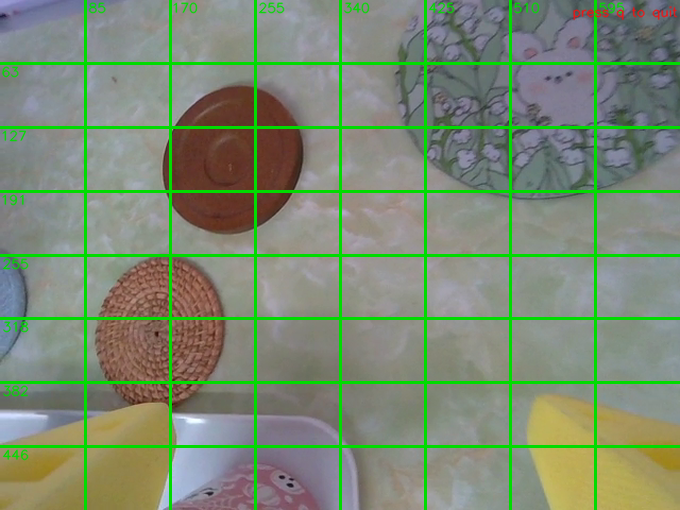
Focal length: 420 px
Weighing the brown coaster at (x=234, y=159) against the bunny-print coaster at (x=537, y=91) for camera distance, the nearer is the bunny-print coaster.
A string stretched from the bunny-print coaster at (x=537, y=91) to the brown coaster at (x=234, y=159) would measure 8.1 in.
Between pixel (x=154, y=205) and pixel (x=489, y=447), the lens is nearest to pixel (x=489, y=447).
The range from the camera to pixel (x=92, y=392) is 12.2 in.
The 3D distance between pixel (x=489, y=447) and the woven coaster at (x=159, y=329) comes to 9.1 in.
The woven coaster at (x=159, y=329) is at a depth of 11.7 in.
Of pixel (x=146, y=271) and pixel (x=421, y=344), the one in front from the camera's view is pixel (x=421, y=344).
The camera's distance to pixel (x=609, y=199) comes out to 9.2 in.
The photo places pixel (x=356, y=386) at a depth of 10.1 in.
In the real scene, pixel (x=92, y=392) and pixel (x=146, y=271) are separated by 4.0 in, point to point.
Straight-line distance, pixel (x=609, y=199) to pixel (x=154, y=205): 12.2 in.
